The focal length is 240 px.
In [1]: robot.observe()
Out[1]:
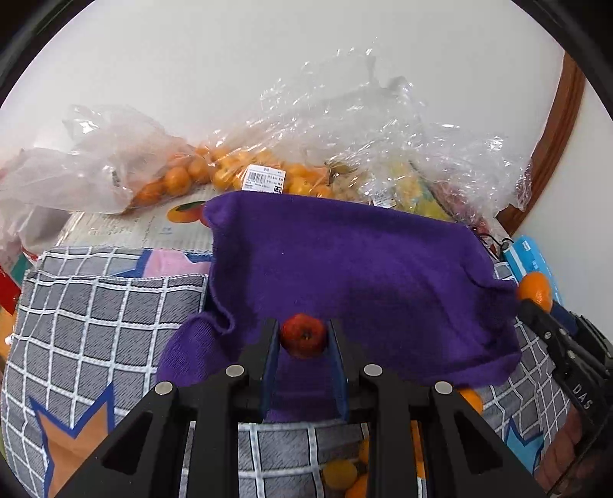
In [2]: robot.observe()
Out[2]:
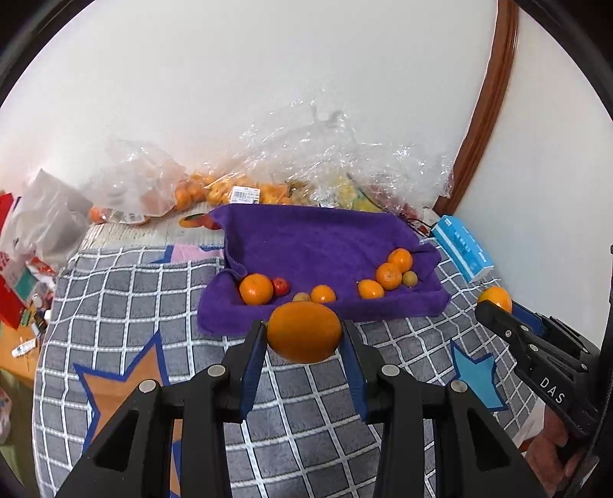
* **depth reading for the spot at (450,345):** 297 mm
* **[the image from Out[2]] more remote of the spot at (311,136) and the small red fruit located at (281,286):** the spot at (311,136)
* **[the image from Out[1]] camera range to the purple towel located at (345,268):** 243 mm
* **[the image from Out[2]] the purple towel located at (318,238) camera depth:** 405 mm
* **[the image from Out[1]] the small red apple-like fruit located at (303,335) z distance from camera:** 113 mm
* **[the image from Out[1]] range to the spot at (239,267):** 215 mm
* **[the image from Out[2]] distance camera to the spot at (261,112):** 389 mm
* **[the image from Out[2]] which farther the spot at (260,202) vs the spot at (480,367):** the spot at (260,202)
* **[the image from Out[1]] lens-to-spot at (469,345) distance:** 203 mm
